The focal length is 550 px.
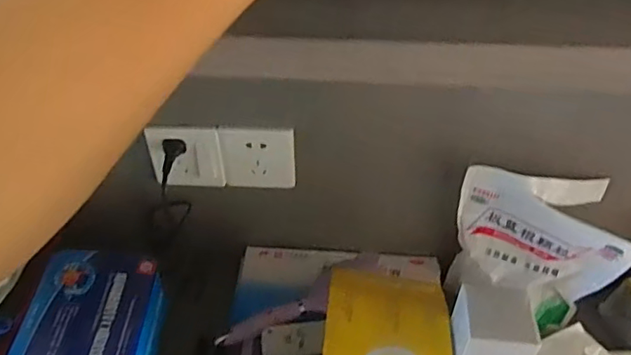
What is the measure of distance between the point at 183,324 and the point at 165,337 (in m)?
0.029

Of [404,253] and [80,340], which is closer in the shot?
[80,340]

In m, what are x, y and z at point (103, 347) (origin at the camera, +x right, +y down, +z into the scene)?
(-0.213, 0.171, 0.538)

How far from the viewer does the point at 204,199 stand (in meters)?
0.712

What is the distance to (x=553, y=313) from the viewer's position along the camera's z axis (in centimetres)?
73.1

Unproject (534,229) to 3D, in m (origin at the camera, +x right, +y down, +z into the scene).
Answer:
(0.253, 0.061, 0.654)

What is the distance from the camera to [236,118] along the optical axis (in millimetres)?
690

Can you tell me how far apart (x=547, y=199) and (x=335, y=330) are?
0.283 metres

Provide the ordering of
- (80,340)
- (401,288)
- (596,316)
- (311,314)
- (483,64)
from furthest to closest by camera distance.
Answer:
1. (596,316)
2. (311,314)
3. (401,288)
4. (80,340)
5. (483,64)

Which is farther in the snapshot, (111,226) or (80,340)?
(111,226)

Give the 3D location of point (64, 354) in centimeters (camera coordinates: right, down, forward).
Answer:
(-25.3, 17.8, 53.6)

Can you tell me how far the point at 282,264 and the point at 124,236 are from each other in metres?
0.233

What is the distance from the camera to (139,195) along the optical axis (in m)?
0.783

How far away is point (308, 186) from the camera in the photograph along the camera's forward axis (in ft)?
2.486

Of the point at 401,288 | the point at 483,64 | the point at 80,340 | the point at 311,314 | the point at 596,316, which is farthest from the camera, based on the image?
the point at 596,316

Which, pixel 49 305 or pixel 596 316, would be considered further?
pixel 596 316

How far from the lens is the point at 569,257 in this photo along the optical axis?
64.9 cm

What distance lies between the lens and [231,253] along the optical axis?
0.754 metres

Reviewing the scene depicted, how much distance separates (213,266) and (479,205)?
0.349 meters

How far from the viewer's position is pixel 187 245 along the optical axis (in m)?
0.711

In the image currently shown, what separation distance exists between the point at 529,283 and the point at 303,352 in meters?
0.289

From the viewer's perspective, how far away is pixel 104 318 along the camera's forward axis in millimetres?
561

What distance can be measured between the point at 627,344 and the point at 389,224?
0.338 metres
